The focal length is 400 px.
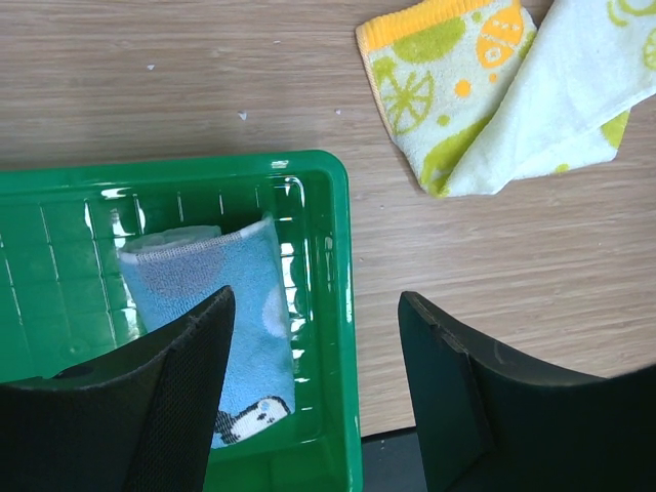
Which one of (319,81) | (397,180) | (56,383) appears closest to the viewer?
(56,383)

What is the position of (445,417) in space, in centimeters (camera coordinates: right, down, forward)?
(2.8, 4.0, 9.5)

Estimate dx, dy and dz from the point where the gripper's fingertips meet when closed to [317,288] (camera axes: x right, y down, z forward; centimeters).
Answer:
(-0.5, 1.1, 14.8)

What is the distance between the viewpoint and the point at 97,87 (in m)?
0.249

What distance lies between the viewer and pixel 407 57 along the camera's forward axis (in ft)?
0.919

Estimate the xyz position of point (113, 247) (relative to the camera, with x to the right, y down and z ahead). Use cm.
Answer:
(-14.6, 0.0, 27.0)

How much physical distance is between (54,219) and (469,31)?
1.011 ft

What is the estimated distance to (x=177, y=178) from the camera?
212 mm

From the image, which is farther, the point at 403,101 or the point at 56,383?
the point at 403,101

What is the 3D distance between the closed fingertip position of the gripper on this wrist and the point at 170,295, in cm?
10.9

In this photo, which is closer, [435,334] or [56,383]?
[56,383]

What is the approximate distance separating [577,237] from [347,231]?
23.3cm

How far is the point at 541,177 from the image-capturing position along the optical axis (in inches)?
12.94

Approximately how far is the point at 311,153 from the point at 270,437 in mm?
231

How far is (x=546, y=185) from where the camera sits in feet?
1.086

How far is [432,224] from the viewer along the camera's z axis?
0.317 metres

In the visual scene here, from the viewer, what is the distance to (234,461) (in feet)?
1.036

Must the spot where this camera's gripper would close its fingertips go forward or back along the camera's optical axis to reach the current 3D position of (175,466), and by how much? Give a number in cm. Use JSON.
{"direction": "back", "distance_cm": 6.2}

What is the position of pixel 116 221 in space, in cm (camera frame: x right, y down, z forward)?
(-14.2, -1.8, 26.7)

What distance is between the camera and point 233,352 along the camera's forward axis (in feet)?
0.794

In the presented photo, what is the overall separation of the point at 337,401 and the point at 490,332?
156 millimetres

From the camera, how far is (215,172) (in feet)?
0.707

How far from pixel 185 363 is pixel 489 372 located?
0.215ft

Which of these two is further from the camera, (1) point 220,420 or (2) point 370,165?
(2) point 370,165

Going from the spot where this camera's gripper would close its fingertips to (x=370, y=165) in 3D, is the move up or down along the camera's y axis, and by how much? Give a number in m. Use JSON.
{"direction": "up", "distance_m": 0.079}

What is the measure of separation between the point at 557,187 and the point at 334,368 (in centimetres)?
23.7

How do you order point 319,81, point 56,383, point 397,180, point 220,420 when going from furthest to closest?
point 397,180 > point 319,81 > point 220,420 > point 56,383
